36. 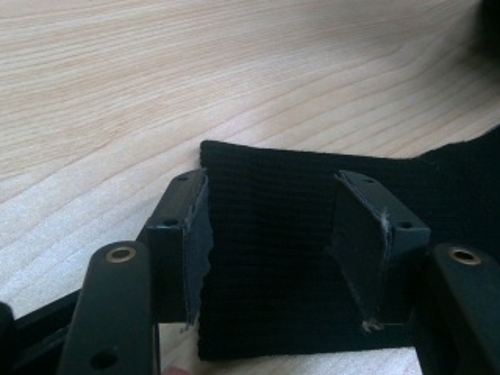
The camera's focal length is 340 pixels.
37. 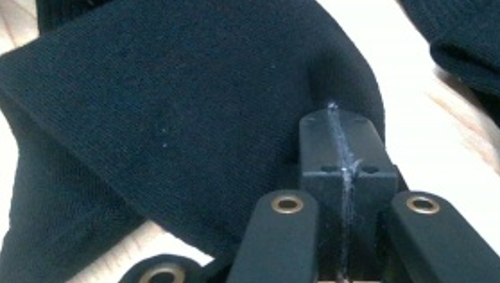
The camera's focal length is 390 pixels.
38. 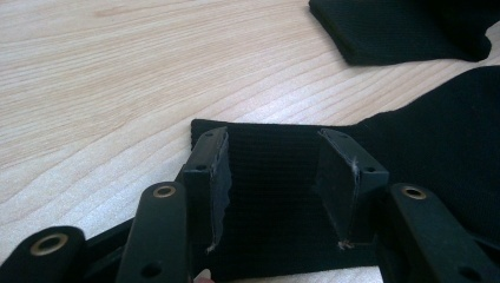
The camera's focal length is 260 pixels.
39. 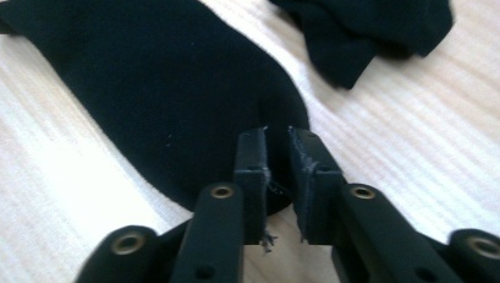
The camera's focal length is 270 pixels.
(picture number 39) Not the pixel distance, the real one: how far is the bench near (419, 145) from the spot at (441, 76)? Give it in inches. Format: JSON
{"estimate_in": 1.6}
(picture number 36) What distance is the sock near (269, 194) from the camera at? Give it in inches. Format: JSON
{"estimate_in": 4.6}
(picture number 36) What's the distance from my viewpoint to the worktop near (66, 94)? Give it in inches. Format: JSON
{"estimate_in": 5.4}
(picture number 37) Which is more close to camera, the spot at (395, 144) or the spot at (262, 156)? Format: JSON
{"estimate": "spot at (262, 156)"}
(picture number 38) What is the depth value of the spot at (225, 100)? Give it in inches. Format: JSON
{"estimate_in": 5.9}
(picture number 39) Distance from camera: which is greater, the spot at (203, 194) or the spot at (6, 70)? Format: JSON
{"estimate": "spot at (6, 70)"}
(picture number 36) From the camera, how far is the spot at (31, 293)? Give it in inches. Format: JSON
{"estimate_in": 4.0}
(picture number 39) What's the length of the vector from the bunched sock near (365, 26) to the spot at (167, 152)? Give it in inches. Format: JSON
{"estimate_in": 3.9}
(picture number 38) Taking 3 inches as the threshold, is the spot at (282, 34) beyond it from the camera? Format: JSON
{"estimate": true}
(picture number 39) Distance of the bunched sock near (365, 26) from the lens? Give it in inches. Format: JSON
{"estimate_in": 4.6}
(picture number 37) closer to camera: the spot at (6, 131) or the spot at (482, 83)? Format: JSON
{"estimate": "spot at (482, 83)"}
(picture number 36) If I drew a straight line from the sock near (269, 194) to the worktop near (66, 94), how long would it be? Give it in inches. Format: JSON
{"estimate_in": 3.7}
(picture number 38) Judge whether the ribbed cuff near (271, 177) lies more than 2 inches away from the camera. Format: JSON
{"estimate": true}
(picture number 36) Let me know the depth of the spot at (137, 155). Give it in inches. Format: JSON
{"estimate_in": 5.1}
